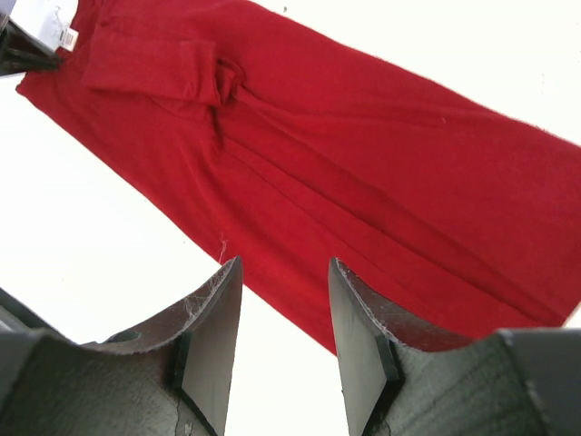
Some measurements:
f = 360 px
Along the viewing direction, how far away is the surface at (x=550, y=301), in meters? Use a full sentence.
The surface at (x=550, y=301) is at a depth of 0.278 meters.

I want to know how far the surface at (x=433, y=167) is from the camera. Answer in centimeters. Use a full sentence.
The distance from the camera to the surface at (x=433, y=167) is 31.4 centimeters.

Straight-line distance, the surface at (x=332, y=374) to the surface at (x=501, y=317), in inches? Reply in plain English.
Straight-line distance, the surface at (x=332, y=374) to the surface at (x=501, y=317): 5.9 inches.

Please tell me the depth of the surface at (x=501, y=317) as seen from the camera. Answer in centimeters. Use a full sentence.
The surface at (x=501, y=317) is at a depth of 28.6 centimeters.

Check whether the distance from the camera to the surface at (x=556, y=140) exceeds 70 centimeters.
No

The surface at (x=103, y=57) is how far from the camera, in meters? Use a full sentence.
The surface at (x=103, y=57) sits 0.422 meters from the camera.

